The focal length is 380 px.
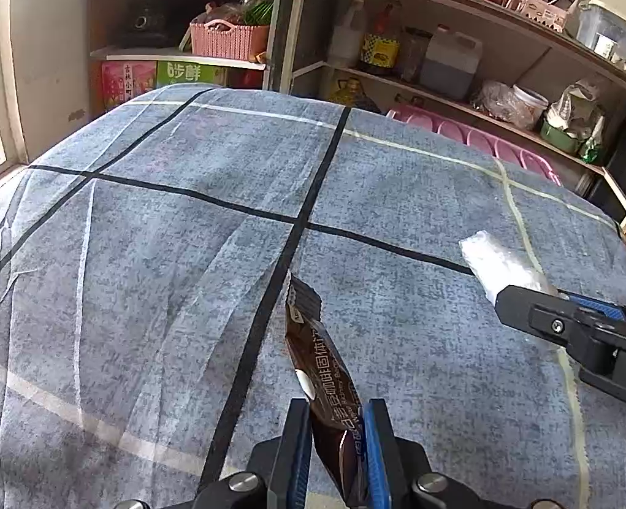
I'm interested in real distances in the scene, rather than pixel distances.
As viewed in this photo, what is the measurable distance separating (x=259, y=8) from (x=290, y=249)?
90.0 cm

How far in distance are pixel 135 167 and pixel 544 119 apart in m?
1.187

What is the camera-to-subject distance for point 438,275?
8.62 inches

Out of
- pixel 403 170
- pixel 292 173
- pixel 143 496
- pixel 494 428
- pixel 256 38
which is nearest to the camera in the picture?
pixel 143 496

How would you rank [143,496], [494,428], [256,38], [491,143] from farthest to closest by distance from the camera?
[491,143] > [256,38] > [494,428] > [143,496]

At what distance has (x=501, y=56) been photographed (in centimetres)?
101.9

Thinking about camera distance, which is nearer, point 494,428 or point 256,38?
point 494,428

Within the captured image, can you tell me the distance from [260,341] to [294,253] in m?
0.063

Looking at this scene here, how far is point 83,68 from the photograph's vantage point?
101.2 centimetres

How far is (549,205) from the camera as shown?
0.323 m

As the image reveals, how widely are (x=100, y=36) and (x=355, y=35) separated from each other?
858 mm

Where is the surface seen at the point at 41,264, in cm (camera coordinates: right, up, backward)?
(-15.6, 0.1, -17.6)

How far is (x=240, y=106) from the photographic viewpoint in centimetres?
36.6

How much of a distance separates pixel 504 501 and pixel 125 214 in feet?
0.843

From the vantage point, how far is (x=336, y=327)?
0.574 ft

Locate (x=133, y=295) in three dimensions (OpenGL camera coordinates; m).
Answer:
(-0.089, -0.017, -0.171)

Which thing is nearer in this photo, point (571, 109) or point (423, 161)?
point (423, 161)

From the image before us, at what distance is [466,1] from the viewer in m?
0.675

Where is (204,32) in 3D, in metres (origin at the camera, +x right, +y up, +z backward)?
(-0.296, 0.605, -0.861)

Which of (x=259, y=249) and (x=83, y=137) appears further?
(x=83, y=137)

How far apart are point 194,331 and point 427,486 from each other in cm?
12.5

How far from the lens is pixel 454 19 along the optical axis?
0.974m

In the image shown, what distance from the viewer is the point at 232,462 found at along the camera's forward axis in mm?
121
